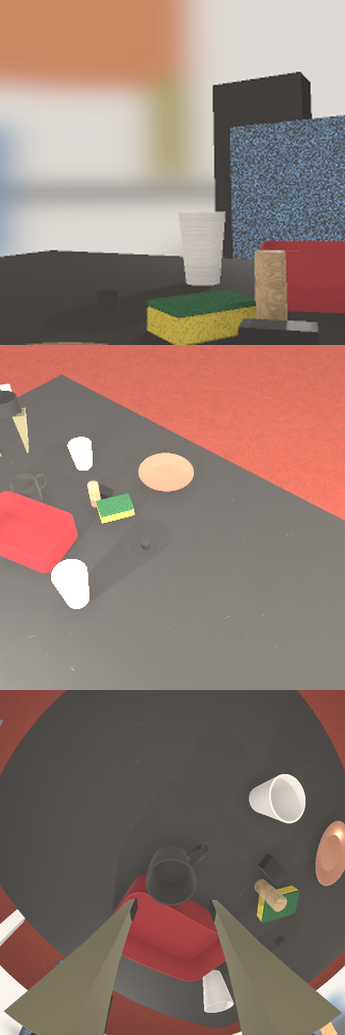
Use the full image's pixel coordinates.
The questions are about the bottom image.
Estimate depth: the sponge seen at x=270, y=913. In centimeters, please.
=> 30.1cm
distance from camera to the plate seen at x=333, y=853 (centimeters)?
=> 28.9cm
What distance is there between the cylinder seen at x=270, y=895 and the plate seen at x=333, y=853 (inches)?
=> 10.1in
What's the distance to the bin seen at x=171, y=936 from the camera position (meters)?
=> 0.345m
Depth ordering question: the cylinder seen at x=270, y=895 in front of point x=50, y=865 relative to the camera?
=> yes
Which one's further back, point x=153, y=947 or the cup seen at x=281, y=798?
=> point x=153, y=947
